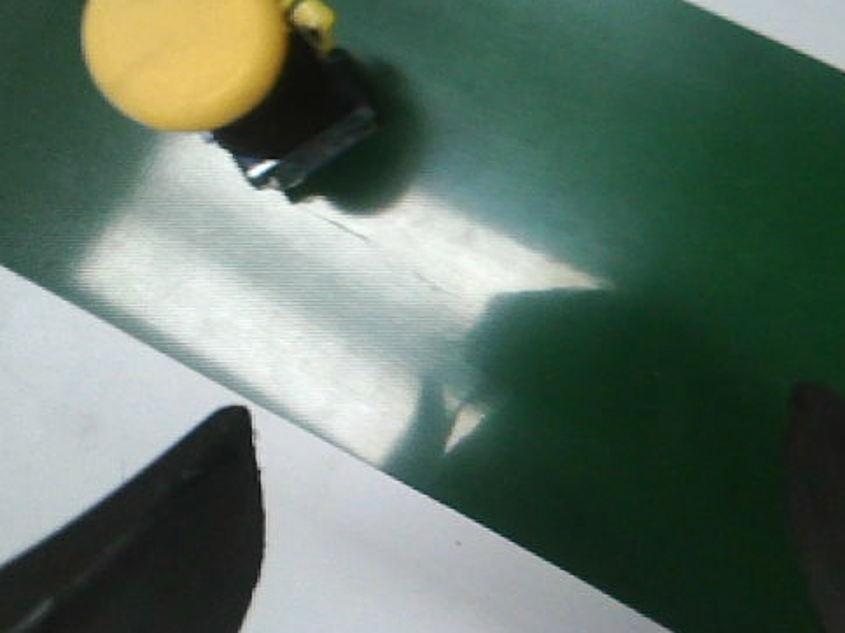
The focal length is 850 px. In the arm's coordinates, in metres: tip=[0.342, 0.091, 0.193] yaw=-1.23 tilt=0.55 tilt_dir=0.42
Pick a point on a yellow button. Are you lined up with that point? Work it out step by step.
Yellow button: pixel (186, 35)
Spot straight below the gripper: (546, 429)
Gap right in the picture ≈ -0.062 m
Gap up in the picture ≈ 0.075 m
Picture right, in the arm's axes = (cos(yaw), sin(yaw)) = (cos(-1.23), sin(-1.23)) = (0.334, -0.942)
Picture up, in the arm's axes = (-sin(yaw), cos(yaw)) = (0.942, 0.334)
Move = gap right * picture right + gap up * picture up = -0.062 * (0.334, -0.942) + 0.075 * (0.942, 0.334) = (0.050, 0.083) m
Target = tip + move = (0.342, 0.091) + (0.050, 0.083) = (0.392, 0.174) m
Distance to move = sqrt(0.050^2 + 0.083^2) = 0.097 m
Lined up (within 0.02 m)? 0.097 >= 0.02, so no
